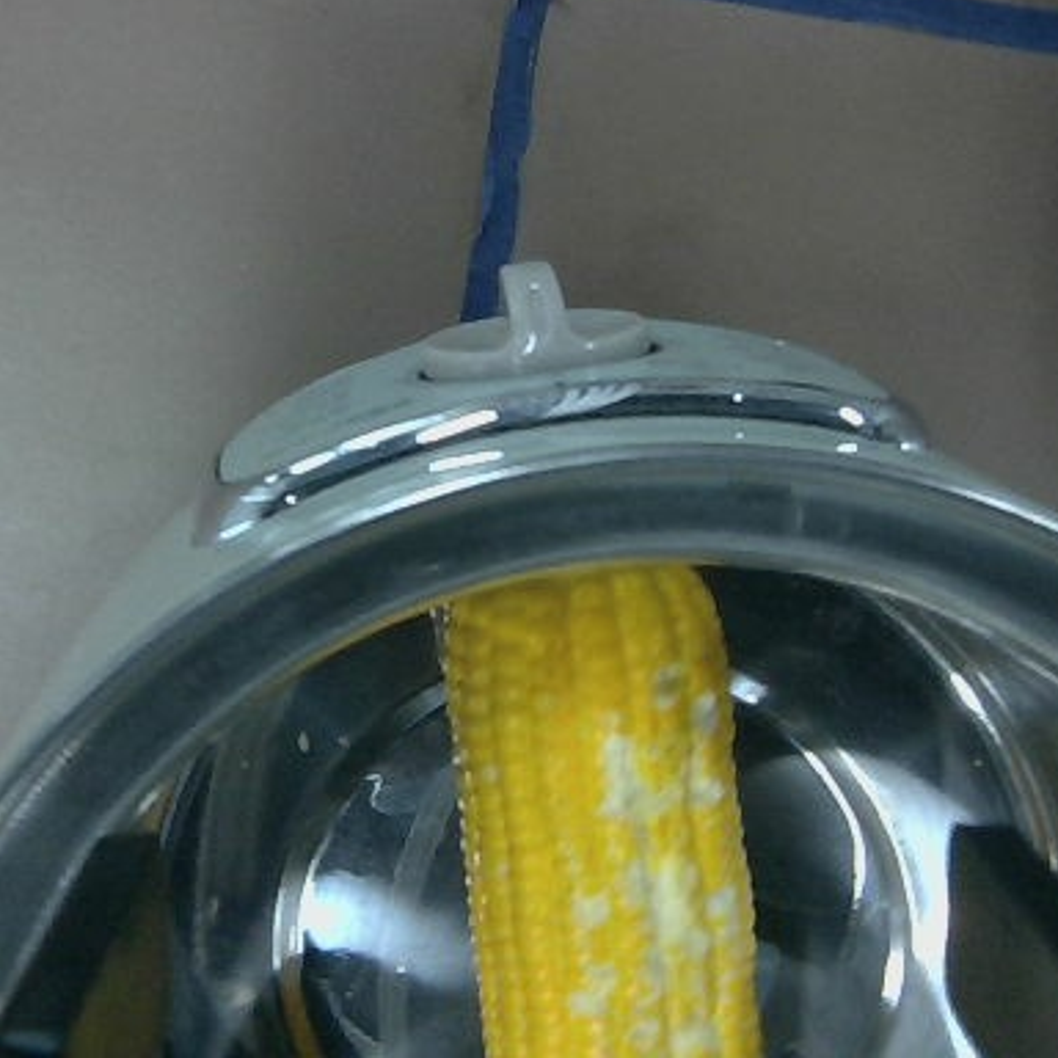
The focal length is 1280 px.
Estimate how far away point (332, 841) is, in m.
0.269
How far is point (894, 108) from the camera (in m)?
0.298
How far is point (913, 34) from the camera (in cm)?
29.7
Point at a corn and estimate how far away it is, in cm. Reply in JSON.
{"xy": [613, 921], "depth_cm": 21.7}
